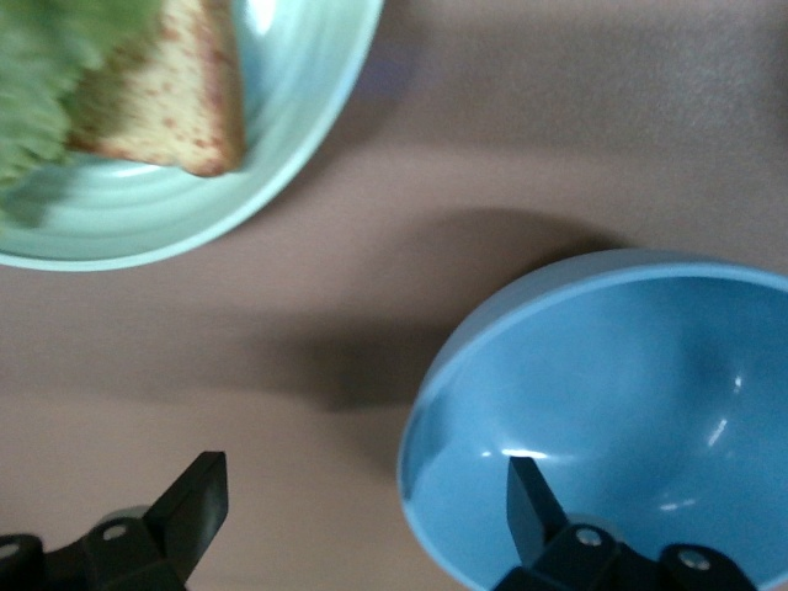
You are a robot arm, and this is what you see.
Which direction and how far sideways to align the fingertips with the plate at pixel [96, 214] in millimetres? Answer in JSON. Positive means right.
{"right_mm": -84}

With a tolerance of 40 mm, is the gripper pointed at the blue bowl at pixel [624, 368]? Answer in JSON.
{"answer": false}

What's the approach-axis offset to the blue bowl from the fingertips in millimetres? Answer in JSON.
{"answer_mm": 18}

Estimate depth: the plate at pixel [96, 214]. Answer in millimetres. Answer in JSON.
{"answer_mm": 149}

